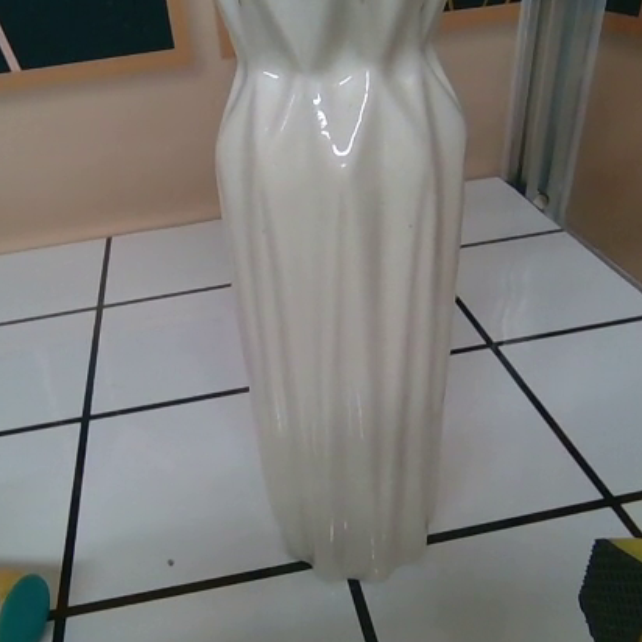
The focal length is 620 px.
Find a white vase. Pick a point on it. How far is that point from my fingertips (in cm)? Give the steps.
Where the fingertips would meet: at (287, 576), depth ≈ 9.3 cm
White vase: at (338, 281), depth ≈ 13.9 cm
Ahead = object depth - fingertip depth = 13.9 - 9.3 = 4.6 cm
Right of the fingertips ≈ 1.3 cm
Down from the fingertips ≈ -5.0 cm
Total distance = √(ahead² + right² + down²) = √(4.6² + 1.3² + (-5.0)²) = 6.9 cm
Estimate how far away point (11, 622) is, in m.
0.192
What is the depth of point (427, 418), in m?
0.170
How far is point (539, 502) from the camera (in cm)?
22.6
